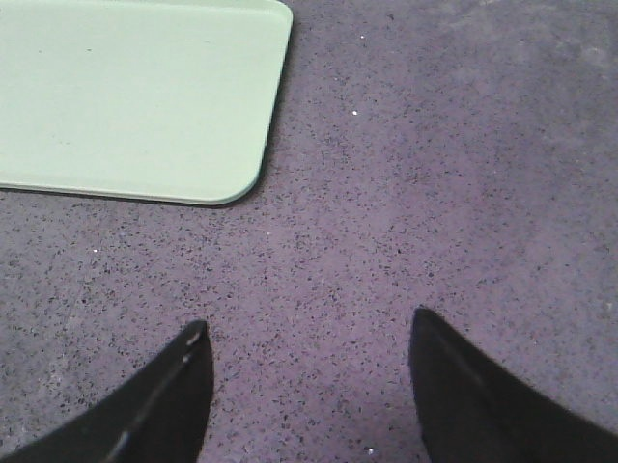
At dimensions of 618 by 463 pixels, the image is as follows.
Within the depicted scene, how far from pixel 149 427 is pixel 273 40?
0.454 metres

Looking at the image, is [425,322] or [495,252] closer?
[425,322]

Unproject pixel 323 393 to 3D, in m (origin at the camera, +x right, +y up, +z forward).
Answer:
(0.010, -0.102, 0.281)

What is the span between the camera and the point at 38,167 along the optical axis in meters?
0.382

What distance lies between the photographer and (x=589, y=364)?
0.289m

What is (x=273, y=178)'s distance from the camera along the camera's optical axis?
1.232 ft

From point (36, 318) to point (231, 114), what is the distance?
0.714 feet

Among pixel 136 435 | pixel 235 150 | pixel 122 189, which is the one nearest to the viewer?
pixel 136 435

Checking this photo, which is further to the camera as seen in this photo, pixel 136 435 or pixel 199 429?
pixel 199 429

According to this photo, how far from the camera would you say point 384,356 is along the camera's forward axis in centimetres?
29.3

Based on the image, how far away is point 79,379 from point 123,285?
64 mm

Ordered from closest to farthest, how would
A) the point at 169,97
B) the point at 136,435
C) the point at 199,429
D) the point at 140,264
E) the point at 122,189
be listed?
1. the point at 136,435
2. the point at 199,429
3. the point at 140,264
4. the point at 122,189
5. the point at 169,97

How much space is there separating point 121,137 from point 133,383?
353 mm

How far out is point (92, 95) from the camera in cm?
42.9

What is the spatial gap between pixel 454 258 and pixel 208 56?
300 mm

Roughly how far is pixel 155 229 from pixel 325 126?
0.164m

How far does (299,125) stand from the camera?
1.342 feet

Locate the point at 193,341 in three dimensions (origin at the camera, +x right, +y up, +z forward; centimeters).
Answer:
(-2.3, -2.5, 9.9)

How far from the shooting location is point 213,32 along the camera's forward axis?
48.4 centimetres

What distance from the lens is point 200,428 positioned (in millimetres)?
99

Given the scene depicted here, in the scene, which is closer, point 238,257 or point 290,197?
point 238,257

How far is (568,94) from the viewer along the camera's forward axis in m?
0.426

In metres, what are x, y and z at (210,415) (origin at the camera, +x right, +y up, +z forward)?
(-0.021, -0.043, 0.106)
